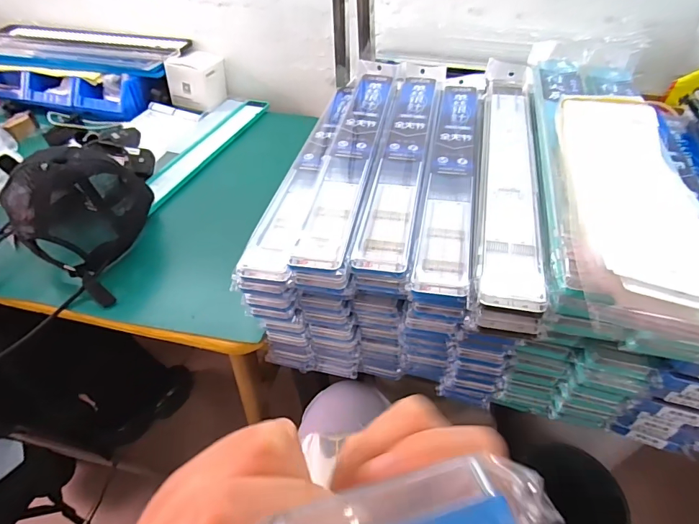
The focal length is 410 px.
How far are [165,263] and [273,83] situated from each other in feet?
1.605

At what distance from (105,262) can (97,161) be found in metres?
0.141

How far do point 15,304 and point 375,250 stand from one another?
54.3 centimetres

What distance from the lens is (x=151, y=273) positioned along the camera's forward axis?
2.361 ft

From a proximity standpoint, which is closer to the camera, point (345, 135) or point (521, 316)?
point (521, 316)

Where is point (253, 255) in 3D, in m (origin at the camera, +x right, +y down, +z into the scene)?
(-0.098, -0.007, 0.438)

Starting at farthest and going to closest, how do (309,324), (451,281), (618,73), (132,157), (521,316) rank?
1. (132,157)
2. (618,73)
3. (309,324)
4. (451,281)
5. (521,316)

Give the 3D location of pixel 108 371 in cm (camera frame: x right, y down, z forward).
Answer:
(-67.5, 31.0, 120.1)

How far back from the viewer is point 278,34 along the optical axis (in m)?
0.889

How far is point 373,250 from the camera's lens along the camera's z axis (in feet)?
1.372

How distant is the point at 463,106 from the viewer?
60.7cm

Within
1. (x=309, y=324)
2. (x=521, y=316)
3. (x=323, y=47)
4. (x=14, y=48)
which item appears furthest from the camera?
(x=14, y=48)

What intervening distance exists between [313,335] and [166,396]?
87.9 centimetres

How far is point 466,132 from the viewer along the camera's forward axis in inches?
21.72

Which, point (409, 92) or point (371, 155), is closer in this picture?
point (371, 155)

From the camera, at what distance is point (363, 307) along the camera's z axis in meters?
0.467

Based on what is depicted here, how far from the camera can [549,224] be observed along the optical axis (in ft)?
1.183

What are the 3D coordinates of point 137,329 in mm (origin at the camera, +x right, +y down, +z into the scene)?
(-267, 87, 541)

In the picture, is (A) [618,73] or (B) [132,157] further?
(B) [132,157]

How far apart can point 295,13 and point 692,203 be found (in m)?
0.779

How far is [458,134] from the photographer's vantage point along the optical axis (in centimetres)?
55.0

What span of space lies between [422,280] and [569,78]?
0.378m

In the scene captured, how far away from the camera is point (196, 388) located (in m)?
1.222
